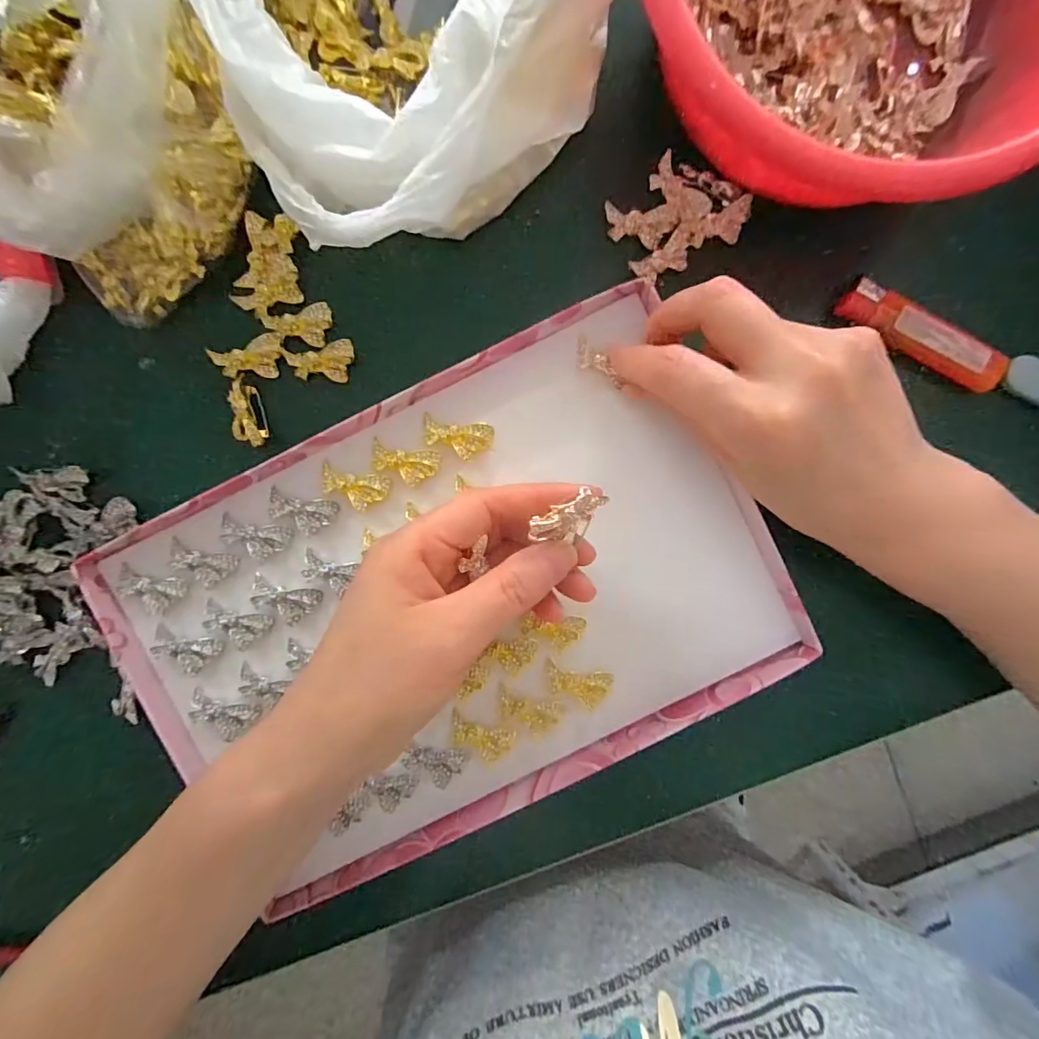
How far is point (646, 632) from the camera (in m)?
0.222
